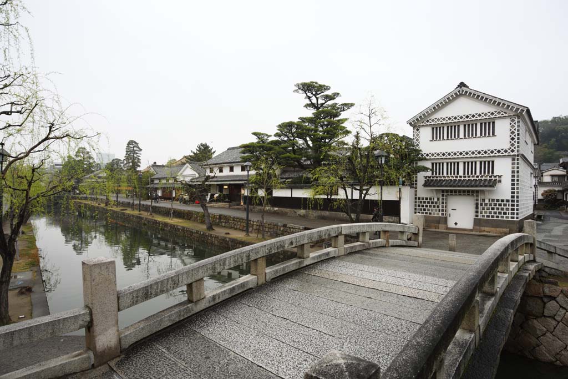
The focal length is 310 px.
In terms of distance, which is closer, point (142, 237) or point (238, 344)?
point (238, 344)

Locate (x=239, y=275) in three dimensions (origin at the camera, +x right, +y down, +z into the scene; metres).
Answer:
(-2.17, 4.18, 14.97)

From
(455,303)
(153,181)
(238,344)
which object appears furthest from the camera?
(153,181)

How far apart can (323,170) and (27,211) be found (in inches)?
473

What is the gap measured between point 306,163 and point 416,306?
2421 centimetres

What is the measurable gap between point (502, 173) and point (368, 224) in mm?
13560

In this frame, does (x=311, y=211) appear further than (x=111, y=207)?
No

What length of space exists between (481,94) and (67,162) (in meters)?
19.4

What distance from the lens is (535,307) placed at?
8133mm

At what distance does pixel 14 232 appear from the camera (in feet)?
23.1

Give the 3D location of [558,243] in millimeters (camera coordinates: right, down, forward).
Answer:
(12221, 2397, 13719)

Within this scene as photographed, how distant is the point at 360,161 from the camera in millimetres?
14273

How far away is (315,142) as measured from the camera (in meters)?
23.5

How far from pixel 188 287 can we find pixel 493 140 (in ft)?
61.7

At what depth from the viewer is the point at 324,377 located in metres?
1.60

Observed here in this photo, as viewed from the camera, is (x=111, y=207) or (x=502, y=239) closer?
(x=502, y=239)

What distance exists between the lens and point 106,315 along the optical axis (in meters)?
3.11

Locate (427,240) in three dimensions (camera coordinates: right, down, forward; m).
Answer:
(7.27, 2.59, 15.60)

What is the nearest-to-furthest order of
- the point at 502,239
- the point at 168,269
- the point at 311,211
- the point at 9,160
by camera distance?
1. the point at 502,239
2. the point at 9,160
3. the point at 168,269
4. the point at 311,211

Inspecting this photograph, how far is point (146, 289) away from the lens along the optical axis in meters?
3.53

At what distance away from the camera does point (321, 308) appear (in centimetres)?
422

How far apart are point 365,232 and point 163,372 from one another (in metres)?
5.92

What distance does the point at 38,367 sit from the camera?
275 centimetres
